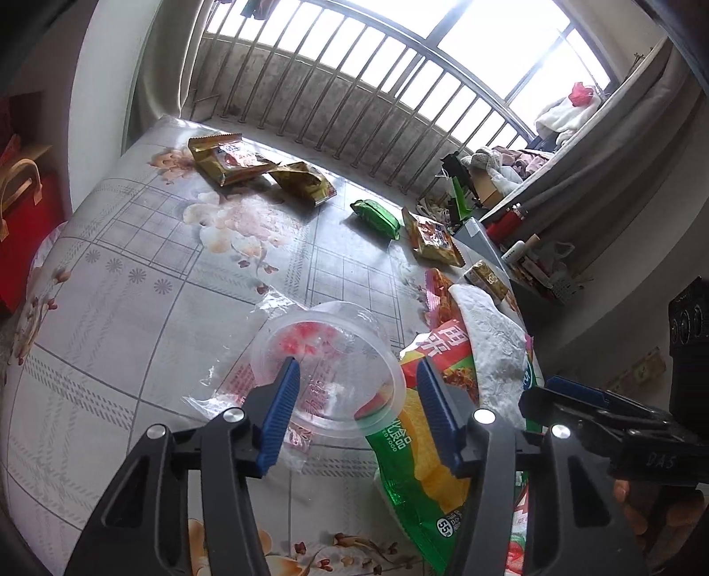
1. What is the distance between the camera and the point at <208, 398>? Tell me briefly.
Approximately 14 centimetres.
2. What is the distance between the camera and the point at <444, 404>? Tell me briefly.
Approximately 9 centimetres.
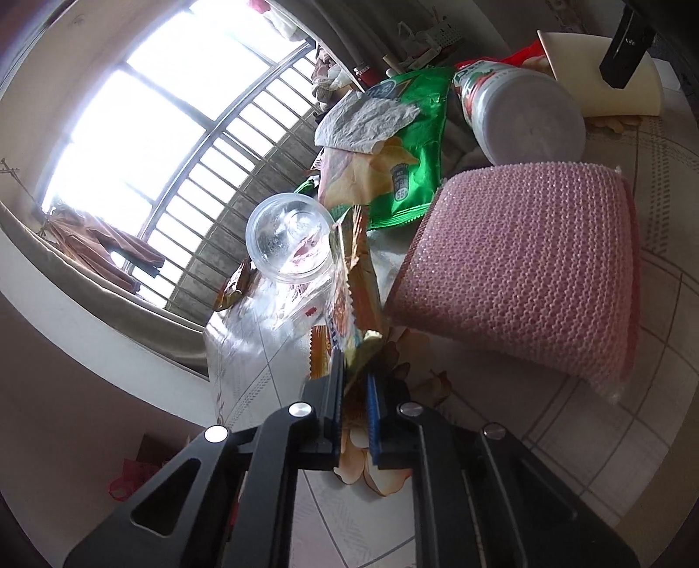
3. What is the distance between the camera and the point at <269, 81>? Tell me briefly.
Approximately 147 centimetres.
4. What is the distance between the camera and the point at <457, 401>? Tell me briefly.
Approximately 10 centimetres.
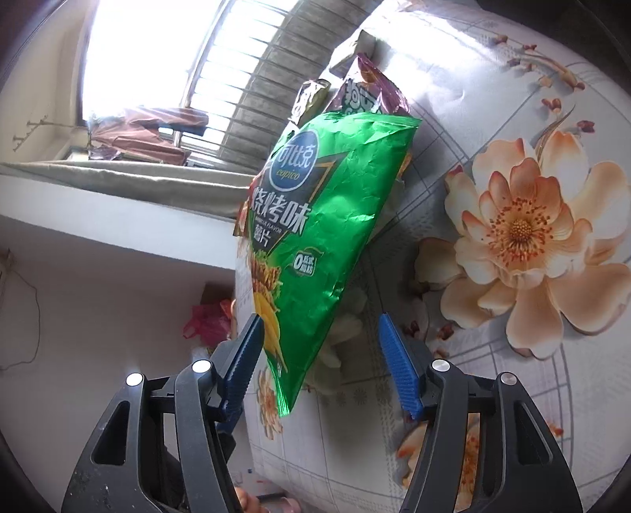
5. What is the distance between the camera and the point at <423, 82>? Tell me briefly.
Approximately 15 centimetres.
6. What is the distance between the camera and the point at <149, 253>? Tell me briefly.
Approximately 86 centimetres.
